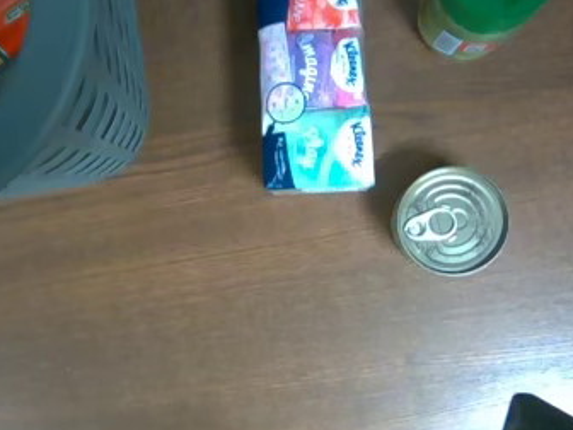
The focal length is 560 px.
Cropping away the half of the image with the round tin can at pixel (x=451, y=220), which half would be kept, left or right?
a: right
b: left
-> b: left
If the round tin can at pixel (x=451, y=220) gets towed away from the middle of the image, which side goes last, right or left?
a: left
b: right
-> a: left
